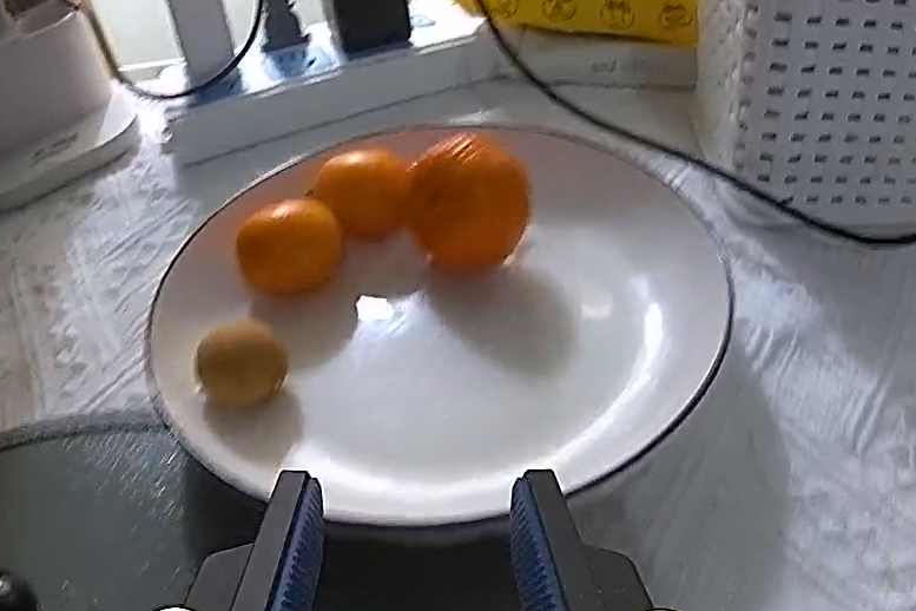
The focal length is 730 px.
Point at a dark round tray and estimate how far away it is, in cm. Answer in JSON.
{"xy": [47, 532], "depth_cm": 19.4}
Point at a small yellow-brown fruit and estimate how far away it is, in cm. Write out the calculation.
Position in the image: (242, 360)
Edges: (196, 379), (286, 351)
Apparent span = sqrt((286 - 196)**2 + (379 - 351)**2) = 94 px
Real span ~ 2.7 cm
Depth = focal length * real span / apparent span = 730 * 2.7 / 94 = 21.0 cm
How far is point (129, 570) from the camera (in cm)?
18.4
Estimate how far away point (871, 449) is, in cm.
18.1
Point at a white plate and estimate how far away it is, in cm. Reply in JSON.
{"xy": [612, 379], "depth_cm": 20.5}
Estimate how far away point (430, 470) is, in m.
0.191
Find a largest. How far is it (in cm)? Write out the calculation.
Position in the image: (468, 197)
Edges: (468, 136), (468, 273)
Apparent span = 273 - 136 = 137 px
Real span ~ 4.6 cm
Depth = focal length * real span / apparent span = 730 * 4.6 / 137 = 24.5 cm
